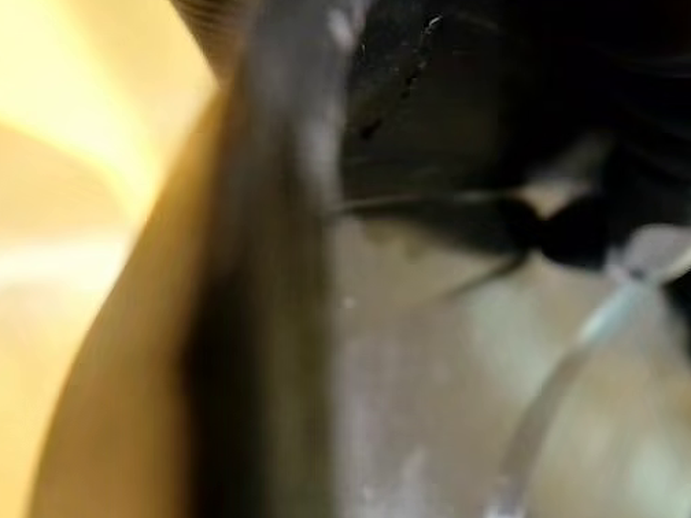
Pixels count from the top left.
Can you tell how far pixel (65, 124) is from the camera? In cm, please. 13.3
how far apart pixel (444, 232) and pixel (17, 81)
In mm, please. 125
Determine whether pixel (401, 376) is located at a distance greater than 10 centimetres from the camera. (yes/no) no
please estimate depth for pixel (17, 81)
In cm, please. 12.6
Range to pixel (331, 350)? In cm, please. 5.6
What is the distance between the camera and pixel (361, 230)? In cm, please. 7.7
